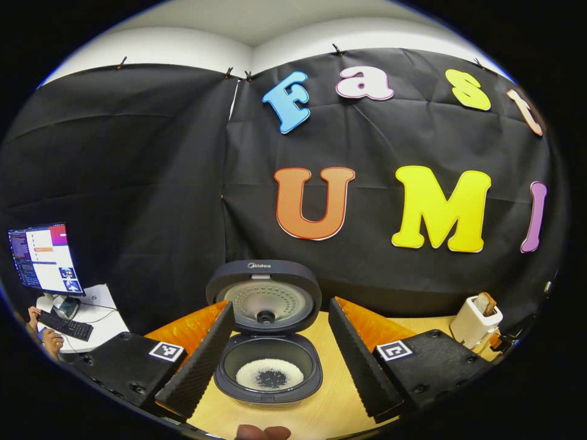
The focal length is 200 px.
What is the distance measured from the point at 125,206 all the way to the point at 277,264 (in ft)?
2.424

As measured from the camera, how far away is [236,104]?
0.857 m

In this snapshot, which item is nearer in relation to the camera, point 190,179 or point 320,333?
point 320,333

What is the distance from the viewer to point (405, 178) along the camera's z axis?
19.91 inches

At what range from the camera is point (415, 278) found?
519 mm

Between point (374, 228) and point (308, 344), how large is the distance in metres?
0.431

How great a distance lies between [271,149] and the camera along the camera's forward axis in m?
0.791

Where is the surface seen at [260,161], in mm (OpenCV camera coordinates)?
(-141, -291, 806)

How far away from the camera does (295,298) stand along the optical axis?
33.2 centimetres

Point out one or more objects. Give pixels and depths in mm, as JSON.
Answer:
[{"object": "rice cooker", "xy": [269, 360], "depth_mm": 369}]

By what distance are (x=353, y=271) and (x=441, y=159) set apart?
50.7 cm

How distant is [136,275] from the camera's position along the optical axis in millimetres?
616

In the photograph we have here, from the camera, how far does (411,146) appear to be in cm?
48.3

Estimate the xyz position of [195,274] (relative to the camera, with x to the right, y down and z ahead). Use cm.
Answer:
(-45.1, 29.0, 78.7)

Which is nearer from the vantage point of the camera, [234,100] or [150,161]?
[150,161]

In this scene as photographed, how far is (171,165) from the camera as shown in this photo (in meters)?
0.697

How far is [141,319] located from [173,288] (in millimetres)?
290
